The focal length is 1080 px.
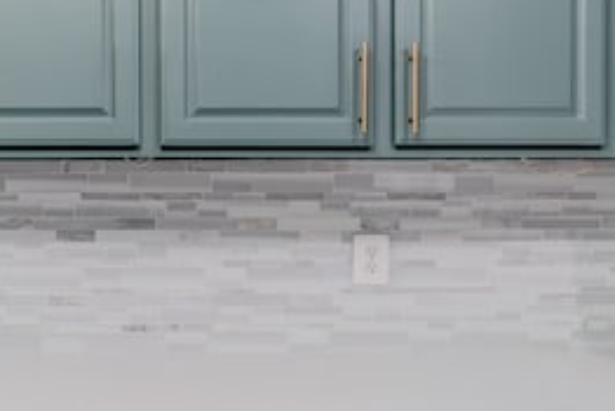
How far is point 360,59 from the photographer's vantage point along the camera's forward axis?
6.94ft

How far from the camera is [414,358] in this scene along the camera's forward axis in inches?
93.6

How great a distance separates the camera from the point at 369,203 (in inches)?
96.7

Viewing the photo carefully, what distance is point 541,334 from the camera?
2.49m

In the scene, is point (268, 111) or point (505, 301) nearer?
point (268, 111)

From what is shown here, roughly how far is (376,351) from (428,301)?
0.16 metres

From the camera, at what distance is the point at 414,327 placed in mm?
2460

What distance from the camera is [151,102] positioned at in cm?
209

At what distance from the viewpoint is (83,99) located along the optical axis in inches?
81.4

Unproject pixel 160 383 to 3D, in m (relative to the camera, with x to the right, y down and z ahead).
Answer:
(-0.28, 0.34, 2.05)

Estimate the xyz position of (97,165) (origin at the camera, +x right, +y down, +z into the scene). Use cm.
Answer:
(-47, -9, 239)

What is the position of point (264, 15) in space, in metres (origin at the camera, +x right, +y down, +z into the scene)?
(-0.09, -0.36, 2.11)

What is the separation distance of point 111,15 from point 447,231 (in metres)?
0.90

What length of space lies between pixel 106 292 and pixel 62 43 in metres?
0.60

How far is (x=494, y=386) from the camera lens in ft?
6.75

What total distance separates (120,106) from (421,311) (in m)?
0.84

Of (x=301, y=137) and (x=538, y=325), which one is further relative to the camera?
(x=538, y=325)

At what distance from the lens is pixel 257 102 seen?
6.89 feet

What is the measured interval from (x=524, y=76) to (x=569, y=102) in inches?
4.0

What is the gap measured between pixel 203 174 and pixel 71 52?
18.4 inches

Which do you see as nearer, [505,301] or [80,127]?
[80,127]
